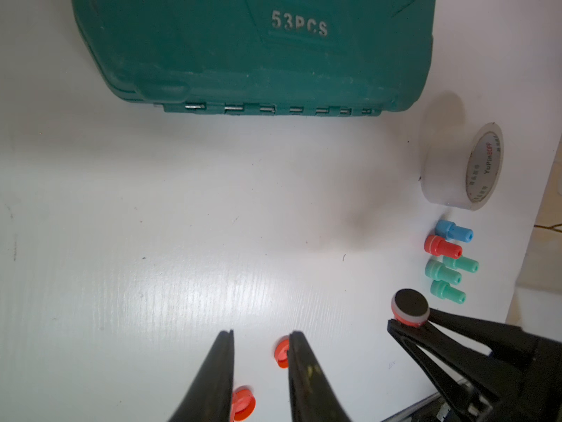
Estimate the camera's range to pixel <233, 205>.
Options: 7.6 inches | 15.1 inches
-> 7.6 inches
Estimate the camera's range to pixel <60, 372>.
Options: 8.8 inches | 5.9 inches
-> 5.9 inches
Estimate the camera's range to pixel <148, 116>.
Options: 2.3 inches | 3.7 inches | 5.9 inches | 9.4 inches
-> 5.9 inches
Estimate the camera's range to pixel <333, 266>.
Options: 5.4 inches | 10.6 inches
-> 10.6 inches
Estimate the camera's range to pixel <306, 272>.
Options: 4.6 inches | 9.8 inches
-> 9.8 inches
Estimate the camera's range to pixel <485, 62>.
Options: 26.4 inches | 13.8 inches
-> 13.8 inches
